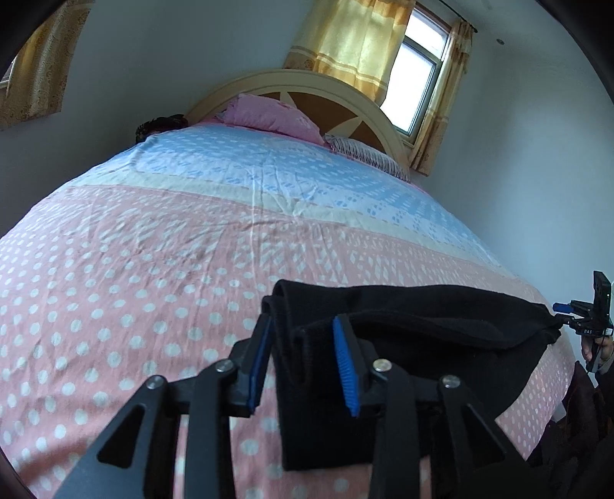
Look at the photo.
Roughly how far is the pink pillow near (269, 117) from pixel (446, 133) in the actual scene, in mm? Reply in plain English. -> The estimated distance from pixel (446, 133) to the pink pillow near (269, 117) is 1738 mm.
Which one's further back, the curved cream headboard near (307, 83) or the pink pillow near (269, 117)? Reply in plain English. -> Between the curved cream headboard near (307, 83) and the pink pillow near (269, 117), the more distant from the lens is the curved cream headboard.
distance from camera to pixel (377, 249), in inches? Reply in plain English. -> The distance between the lens and pixel (377, 249) is 13.6 in.
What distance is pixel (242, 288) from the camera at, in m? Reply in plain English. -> The depth of pixel (242, 288) is 0.192 m.
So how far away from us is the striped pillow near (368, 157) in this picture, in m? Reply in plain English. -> The striped pillow near (368, 157) appears at a camera distance of 1.461 m.
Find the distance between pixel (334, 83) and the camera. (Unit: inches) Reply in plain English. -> The estimated depth of pixel (334, 83) from the camera is 54.2 in.
